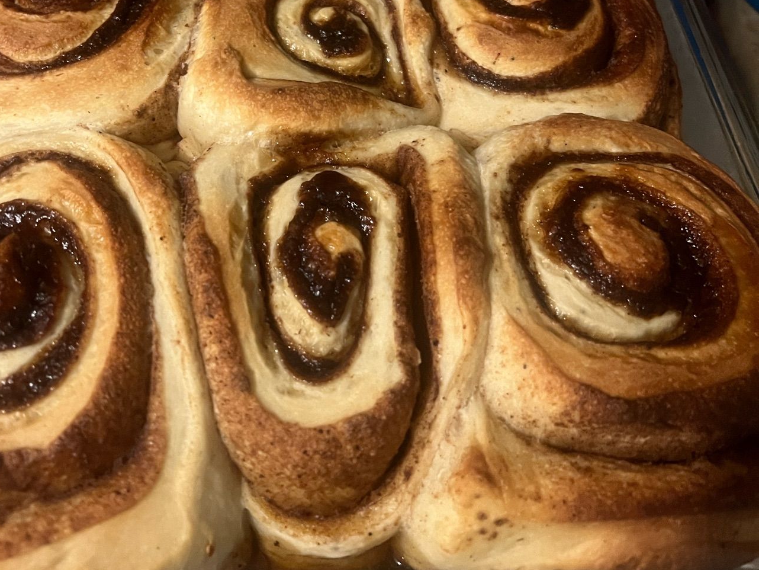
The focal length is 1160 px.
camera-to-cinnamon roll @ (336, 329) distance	255 millimetres
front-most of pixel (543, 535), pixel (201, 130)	Pixel (543, 535)
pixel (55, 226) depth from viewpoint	260 millimetres
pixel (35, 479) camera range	237 millimetres
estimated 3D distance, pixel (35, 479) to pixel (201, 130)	91 millimetres
